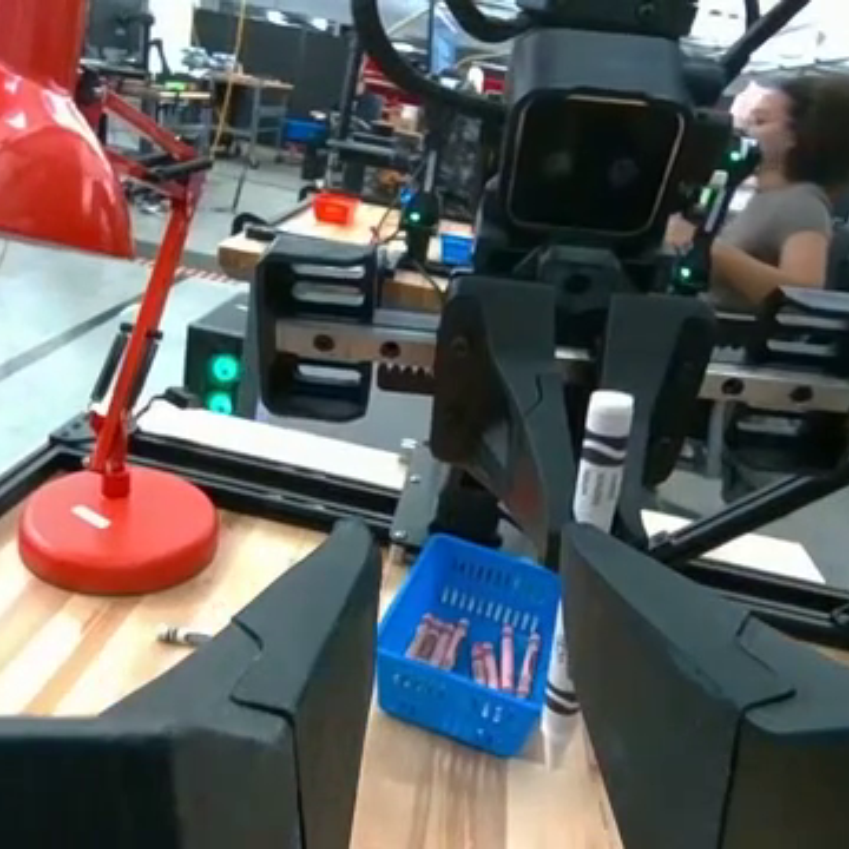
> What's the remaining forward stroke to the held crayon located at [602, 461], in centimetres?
5.0 cm
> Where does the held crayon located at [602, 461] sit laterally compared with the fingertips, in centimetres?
3.0 cm to the right
